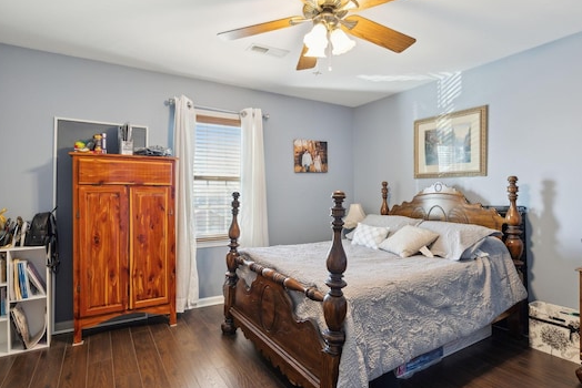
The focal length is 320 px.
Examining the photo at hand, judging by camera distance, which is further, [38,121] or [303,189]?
[303,189]

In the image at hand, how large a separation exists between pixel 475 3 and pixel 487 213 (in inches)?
72.8

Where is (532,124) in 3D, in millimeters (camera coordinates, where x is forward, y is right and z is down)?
(3129, 2183, -625)

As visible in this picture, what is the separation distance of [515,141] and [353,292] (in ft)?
8.14

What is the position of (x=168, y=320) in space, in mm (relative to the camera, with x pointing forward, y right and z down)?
(3213, -1267, 1308)

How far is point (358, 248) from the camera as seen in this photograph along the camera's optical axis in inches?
130

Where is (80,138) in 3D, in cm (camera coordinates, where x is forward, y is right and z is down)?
(303, -204, -54)

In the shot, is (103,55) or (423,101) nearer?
(103,55)

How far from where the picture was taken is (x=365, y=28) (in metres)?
2.16

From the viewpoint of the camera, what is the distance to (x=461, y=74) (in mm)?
3647

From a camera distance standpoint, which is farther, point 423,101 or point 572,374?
point 423,101

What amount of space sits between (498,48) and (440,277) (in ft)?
7.20

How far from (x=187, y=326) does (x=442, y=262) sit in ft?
7.87

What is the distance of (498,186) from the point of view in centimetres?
335

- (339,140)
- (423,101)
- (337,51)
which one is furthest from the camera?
(339,140)

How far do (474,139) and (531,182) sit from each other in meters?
0.67

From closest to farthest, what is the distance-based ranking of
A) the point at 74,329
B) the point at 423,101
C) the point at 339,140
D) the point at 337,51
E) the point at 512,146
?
the point at 337,51 → the point at 74,329 → the point at 512,146 → the point at 423,101 → the point at 339,140

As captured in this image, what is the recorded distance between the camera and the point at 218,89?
384cm

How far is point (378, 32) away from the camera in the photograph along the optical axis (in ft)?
7.23

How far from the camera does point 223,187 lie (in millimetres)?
3914

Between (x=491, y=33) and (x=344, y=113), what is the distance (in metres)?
2.27

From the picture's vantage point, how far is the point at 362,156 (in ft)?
15.8

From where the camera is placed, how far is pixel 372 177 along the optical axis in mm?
4676
